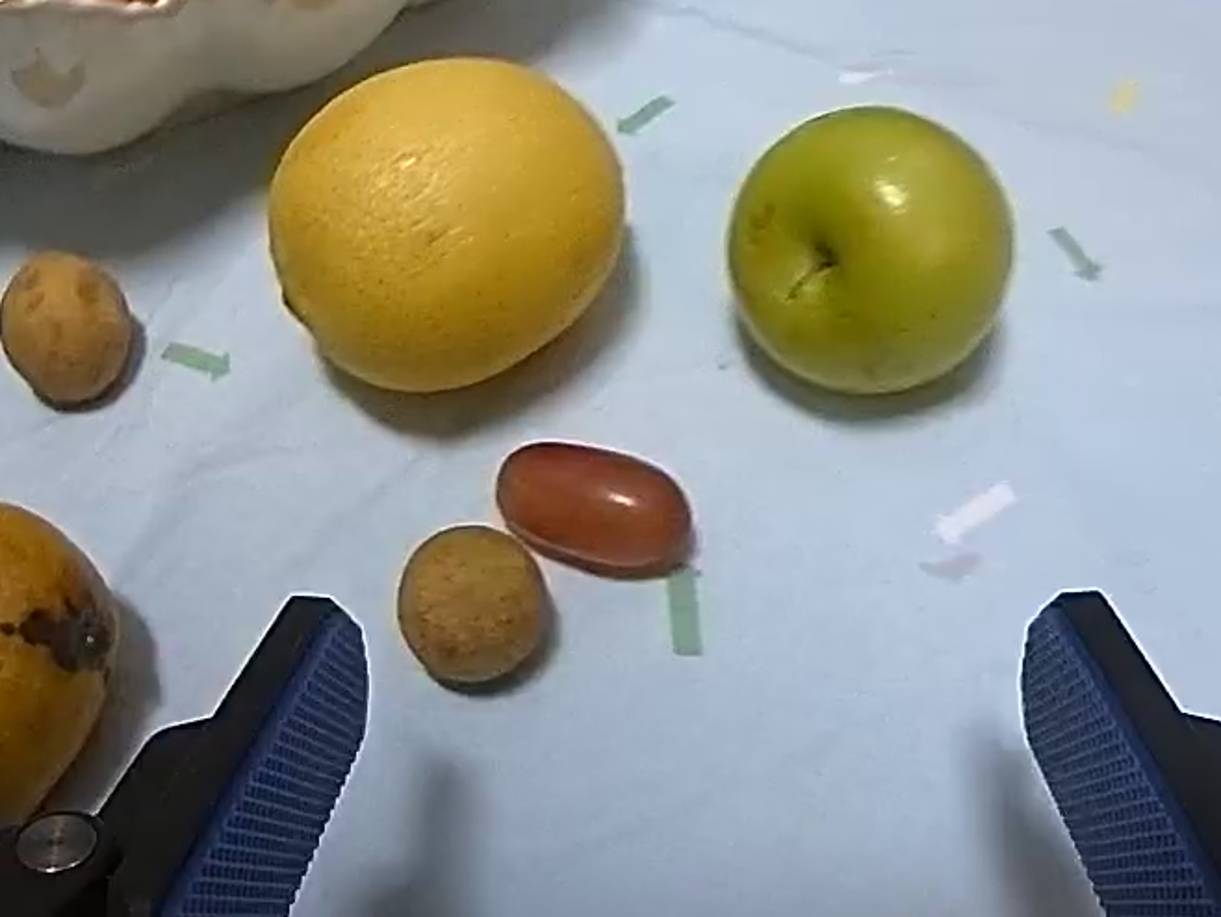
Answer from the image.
Wedging a spacer between the small round brown fruit located at [62, 322] and the yellow fruit located at [444, 212], should it be placed just left or right of the yellow fruit located at [444, 212] in the image?

left

Would making a life-size cutout of the small round brown fruit located at [62, 322] as large as the yellow fruit located at [444, 212] really is require scaling it up?

yes

As the camera sees it, on which side, right or left, is the small round brown fruit located at [62, 322] free to be touched without a sideways swipe also catching the yellow fruit located at [444, 212]?

left

Which would you need a bigger bag to carry, the yellow fruit located at [444, 212] or the small round brown fruit located at [62, 322]?

the yellow fruit

